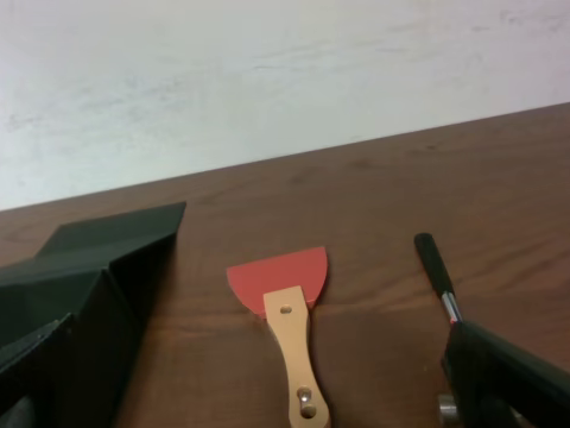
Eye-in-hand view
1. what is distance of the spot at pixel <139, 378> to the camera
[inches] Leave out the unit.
11.7
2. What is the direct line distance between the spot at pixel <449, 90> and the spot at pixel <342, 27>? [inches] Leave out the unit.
7.2
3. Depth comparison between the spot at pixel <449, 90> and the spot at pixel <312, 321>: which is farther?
spot at pixel <449, 90>
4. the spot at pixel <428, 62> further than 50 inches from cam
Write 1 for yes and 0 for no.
0
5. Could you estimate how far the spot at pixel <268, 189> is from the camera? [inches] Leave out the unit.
20.9
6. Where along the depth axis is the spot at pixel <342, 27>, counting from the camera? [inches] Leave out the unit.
20.3
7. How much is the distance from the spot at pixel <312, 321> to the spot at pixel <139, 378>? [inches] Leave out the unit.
5.7
